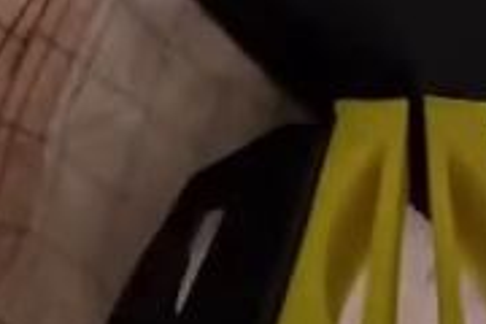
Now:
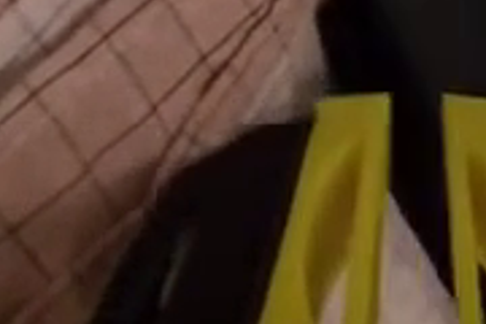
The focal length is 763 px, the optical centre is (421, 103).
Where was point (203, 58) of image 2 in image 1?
[9, 31]
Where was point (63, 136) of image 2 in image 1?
out of view
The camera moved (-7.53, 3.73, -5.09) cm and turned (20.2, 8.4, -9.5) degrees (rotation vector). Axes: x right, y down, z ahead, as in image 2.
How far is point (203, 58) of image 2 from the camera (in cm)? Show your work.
In image 1: (9, 31)
Lens distortion: too large to triangulate
Estimated depth ≈ 22.0 cm
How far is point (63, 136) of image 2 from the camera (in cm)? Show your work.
In image 1: out of view, so can't triangulate
Estimated depth ≈ 18.4 cm
